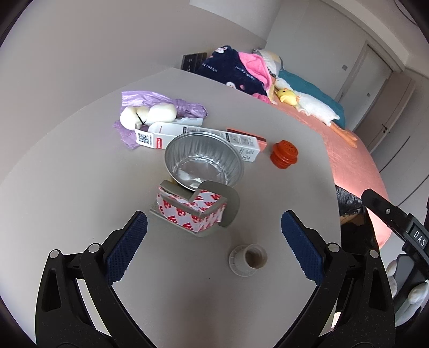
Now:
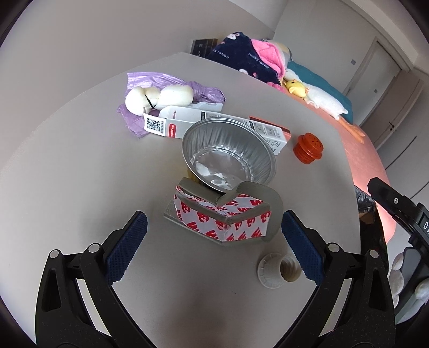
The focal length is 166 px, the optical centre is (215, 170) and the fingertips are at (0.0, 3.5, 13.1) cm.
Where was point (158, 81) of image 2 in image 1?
[148, 99]
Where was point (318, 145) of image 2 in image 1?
[293, 151]
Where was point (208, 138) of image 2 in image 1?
[188, 149]
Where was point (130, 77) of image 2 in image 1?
[124, 95]
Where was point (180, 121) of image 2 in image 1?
[165, 135]
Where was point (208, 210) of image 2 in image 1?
[185, 207]
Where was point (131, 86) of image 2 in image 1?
[125, 103]
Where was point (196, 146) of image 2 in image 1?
[178, 156]
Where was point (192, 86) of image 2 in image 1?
[178, 103]
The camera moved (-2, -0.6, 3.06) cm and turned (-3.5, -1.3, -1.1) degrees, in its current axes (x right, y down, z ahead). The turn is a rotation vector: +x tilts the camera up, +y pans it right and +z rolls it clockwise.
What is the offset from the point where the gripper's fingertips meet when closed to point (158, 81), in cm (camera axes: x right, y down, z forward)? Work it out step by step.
Match in image 1: (148, 99)
Lens distortion: too large to triangulate
Depth by eye ≈ 20.1 cm
Right of the camera ≈ -8.1 cm
Down from the camera ≈ -12.7 cm
From the fingertips = (right, down, depth) - fingertips = (-8.1, -12.7, 20.1) - (0.0, 3.5, 13.1) = (-8.1, -16.2, 7.0) cm
Between the fingers? no
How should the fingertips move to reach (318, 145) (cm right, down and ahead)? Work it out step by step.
Match in image 1: (293, 151)
Lens distortion: too large to triangulate
Depth by eye ≈ 19.7 cm
Right of the camera ≈ 14.5 cm
Down from the camera ≈ -3.5 cm
From the fingertips = (right, down, depth) - fingertips = (14.5, -3.5, 19.7) - (0.0, 3.5, 13.1) = (14.5, -7.0, 6.6) cm
Between the fingers? no
